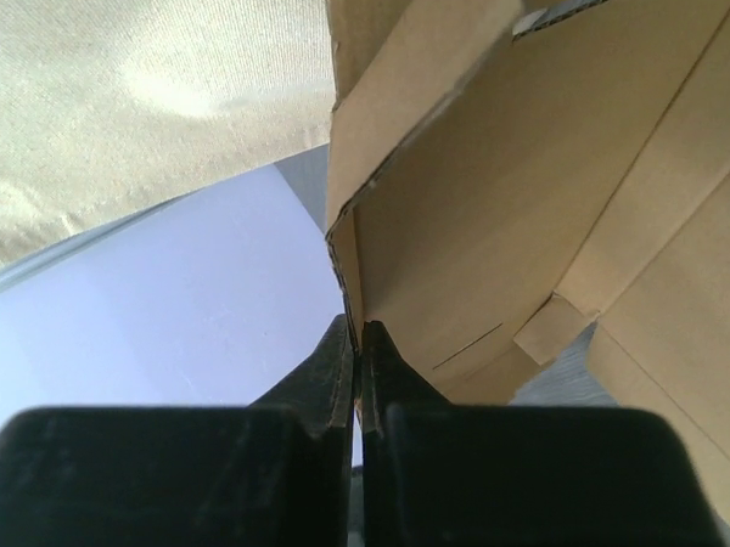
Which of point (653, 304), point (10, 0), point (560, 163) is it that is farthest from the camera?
point (653, 304)

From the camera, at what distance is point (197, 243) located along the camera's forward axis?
795 millimetres

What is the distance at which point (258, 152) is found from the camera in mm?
217

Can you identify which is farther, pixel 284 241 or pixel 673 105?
pixel 284 241

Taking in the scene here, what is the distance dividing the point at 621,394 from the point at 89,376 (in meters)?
0.716

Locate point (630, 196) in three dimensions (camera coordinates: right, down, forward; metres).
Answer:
(0.112, -0.033, 0.199)

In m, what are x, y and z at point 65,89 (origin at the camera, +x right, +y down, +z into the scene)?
(-0.095, -0.058, 0.150)

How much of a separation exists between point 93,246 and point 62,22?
29.74 inches

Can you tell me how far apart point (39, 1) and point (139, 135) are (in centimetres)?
7.5

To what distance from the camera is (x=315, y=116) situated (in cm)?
21.6

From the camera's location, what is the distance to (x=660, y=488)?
0.103 ft

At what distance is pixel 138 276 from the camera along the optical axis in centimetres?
76.9

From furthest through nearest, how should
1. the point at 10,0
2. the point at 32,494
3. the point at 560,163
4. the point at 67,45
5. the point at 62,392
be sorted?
1. the point at 62,392
2. the point at 560,163
3. the point at 67,45
4. the point at 10,0
5. the point at 32,494

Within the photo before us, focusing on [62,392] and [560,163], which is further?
[62,392]

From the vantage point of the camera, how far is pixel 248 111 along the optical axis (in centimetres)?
19.8

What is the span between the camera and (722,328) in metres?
0.196

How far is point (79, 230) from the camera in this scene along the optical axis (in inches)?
7.95

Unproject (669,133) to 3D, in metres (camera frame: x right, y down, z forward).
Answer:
(0.109, -0.050, 0.168)

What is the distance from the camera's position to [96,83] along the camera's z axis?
153mm

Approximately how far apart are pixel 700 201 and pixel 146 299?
0.754 meters

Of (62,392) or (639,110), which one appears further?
(62,392)

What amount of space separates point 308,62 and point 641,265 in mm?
171

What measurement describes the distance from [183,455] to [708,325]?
0.762 ft
